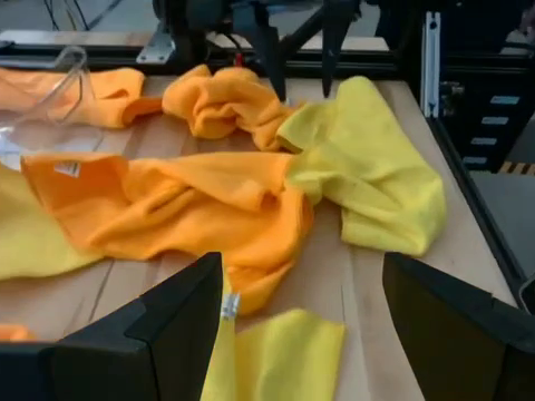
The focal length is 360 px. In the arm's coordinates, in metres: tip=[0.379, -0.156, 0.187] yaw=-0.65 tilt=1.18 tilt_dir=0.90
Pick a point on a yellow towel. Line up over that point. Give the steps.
Yellow towel: at (359, 166)
Going straight down, the gripper lands: below the picture
Offset right in the picture: about 0.088 m
Offset up in the picture: about 0.239 m
Picture right, in the arm's axes = (cos(yaw), sin(yaw)) = (cos(-0.65), sin(-0.65)) = (0.796, -0.605)
Picture up, in the arm's axes = (-sin(yaw), cos(yaw)) = (0.605, 0.796)
Move = offset right * picture right + offset up * picture up = 0.088 * (0.796, -0.605) + 0.239 * (0.605, 0.796) = (0.215, 0.137) m
New position = tip + move = (0.379, -0.156) + (0.215, 0.137) = (0.594, -0.019) m
Distance to move = sqrt(0.215^2 + 0.137^2) = 0.255 m
Lined up before the move (within 0.02 m)? 0.255 >= 0.02, so no
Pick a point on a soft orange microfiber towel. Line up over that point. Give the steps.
Soft orange microfiber towel: at (197, 204)
Going straight down, the gripper lands: below the picture
Offset right in the picture: about -0.078 m
Offset up in the picture: about 0.202 m
Picture right, in the arm's axes = (cos(yaw), sin(yaw)) = (cos(-0.65), sin(-0.65)) = (0.796, -0.605)
Picture up, in the arm's axes = (-sin(yaw), cos(yaw)) = (0.605, 0.796)
Move = offset right * picture right + offset up * picture up = -0.078 * (0.796, -0.605) + 0.202 * (0.605, 0.796) = (0.060, 0.208) m
New position = tip + move = (0.379, -0.156) + (0.060, 0.208) = (0.439, 0.052) m
Distance to move = sqrt(0.060^2 + 0.208^2) = 0.216 m
Lined up before the move (within 0.02 m)? 0.216 >= 0.02, so no
